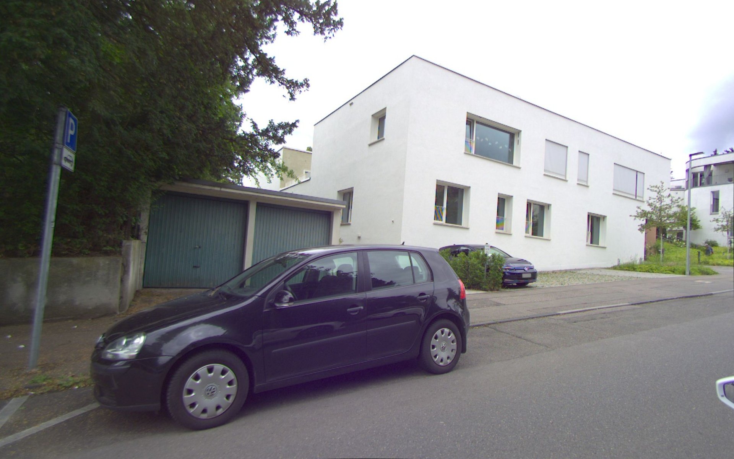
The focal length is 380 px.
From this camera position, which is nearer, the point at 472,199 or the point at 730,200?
the point at 472,199

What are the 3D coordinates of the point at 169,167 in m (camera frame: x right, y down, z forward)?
(-4.55, -1.40, 8.53)

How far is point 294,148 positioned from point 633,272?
26.1 m

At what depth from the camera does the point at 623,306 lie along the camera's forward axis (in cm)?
911

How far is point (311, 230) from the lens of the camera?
37.7 ft

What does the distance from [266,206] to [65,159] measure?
6180 millimetres

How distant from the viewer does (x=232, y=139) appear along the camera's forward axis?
8014 millimetres

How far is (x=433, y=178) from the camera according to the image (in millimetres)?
16806

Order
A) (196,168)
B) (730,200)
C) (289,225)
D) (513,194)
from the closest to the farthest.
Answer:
(196,168), (289,225), (513,194), (730,200)

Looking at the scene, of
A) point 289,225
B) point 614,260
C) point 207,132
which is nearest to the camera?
point 207,132

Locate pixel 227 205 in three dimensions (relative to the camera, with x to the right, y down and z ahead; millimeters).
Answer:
(-3891, -699, 10275)

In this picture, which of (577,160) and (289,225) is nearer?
(289,225)

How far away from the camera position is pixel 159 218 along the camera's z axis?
31.1ft

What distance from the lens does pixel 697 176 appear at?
45.3m

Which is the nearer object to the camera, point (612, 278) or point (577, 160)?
point (612, 278)

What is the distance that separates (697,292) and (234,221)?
14.2 m

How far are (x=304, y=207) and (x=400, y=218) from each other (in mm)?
5613

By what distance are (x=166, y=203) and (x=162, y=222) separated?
1.56 feet

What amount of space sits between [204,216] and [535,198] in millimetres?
16914

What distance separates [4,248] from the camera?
20.0 feet

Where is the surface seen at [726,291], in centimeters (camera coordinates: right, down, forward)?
(1150, 182, 1213)

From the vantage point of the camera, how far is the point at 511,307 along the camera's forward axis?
8419 millimetres

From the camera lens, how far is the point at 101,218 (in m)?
6.64
